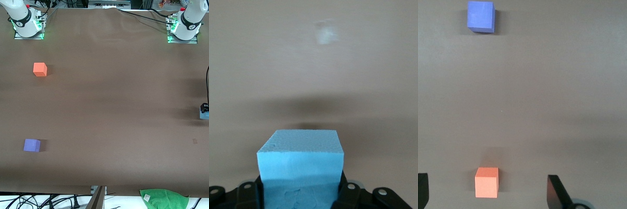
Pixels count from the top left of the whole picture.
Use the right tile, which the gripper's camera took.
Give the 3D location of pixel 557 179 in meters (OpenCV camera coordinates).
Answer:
(0.023, 0.050, 0.137)

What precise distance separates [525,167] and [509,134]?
114 mm

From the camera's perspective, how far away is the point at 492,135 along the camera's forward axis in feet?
1.935

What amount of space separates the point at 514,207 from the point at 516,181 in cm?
9.3

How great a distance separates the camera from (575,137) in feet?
1.975

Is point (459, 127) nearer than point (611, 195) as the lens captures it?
Yes

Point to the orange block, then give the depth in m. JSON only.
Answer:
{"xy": [487, 182], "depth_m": 0.555}

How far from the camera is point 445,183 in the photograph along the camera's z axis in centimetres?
61.0

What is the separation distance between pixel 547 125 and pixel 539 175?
0.159m

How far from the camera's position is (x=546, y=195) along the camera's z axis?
0.630 m

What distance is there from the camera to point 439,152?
0.592m

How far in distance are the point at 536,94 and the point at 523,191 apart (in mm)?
302

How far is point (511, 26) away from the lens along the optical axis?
1.776 feet

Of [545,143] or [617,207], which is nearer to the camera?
[545,143]

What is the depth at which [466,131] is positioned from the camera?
58.4cm

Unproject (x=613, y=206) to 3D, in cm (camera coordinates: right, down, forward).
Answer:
(27.8, 31.4, 64.5)

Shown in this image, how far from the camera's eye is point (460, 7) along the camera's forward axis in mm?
526

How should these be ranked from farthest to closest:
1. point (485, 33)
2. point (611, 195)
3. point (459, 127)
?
point (611, 195)
point (459, 127)
point (485, 33)
